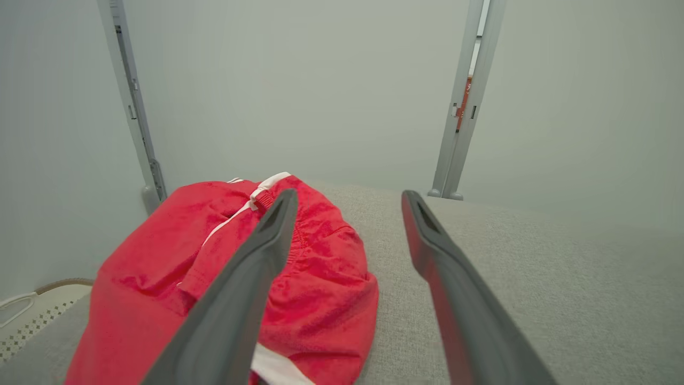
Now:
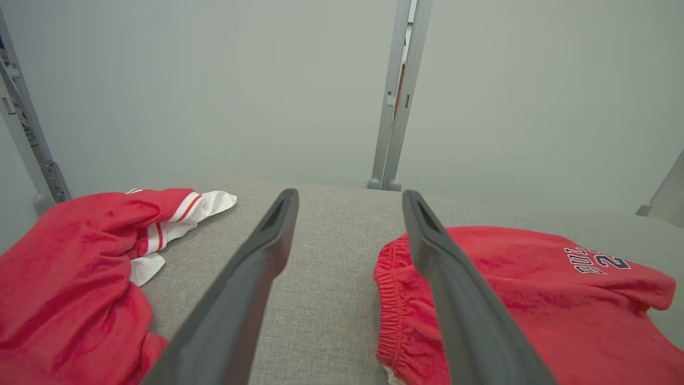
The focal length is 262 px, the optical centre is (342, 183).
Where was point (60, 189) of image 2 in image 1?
[158, 184]
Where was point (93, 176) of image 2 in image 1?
[184, 174]
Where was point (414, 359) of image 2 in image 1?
hidden
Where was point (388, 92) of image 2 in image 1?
[453, 103]
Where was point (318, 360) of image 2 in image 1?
[394, 336]
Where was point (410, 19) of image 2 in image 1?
[479, 32]
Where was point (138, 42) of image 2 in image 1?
[231, 61]
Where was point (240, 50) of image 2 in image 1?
[315, 66]
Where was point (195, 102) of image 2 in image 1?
[274, 113]
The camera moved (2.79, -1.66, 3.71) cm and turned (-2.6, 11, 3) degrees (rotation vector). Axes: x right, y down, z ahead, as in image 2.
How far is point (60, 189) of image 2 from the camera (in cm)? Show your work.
Match in image 1: (158, 184)
Lens distortion: too large to triangulate
Depth ≈ 79.2 cm
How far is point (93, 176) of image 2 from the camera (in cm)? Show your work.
Match in image 1: (184, 174)
Lens distortion: too large to triangulate
Depth ≈ 79.3 cm
